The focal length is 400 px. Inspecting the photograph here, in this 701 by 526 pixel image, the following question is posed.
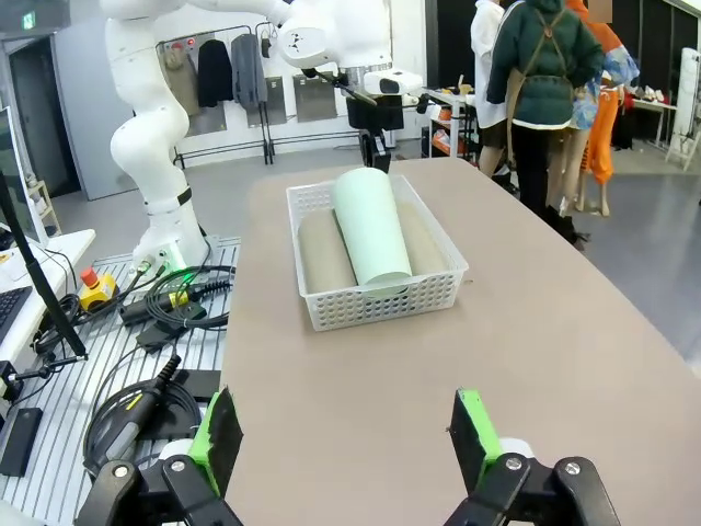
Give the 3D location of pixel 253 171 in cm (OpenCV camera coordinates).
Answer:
(-92.6, -100.2, 357.9)

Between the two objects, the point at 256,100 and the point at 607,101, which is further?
the point at 256,100

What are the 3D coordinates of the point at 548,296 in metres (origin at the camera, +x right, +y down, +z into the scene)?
(0.286, 0.026, 0.535)

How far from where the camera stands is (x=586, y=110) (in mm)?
1791

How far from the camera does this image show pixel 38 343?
0.677 m

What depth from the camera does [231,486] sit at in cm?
33.2

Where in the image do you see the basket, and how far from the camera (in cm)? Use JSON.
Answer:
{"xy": [378, 308], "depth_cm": 49.5}

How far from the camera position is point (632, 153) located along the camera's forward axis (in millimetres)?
3858

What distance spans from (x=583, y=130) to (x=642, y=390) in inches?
79.97

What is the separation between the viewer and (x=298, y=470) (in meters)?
0.347

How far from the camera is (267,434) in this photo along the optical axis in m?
0.382

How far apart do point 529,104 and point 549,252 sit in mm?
1381

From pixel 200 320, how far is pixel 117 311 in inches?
10.32

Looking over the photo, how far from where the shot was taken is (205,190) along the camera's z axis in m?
3.314

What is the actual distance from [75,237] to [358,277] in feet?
3.405

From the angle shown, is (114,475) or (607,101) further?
(607,101)

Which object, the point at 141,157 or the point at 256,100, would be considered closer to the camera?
the point at 141,157

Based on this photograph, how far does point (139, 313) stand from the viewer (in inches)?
29.51
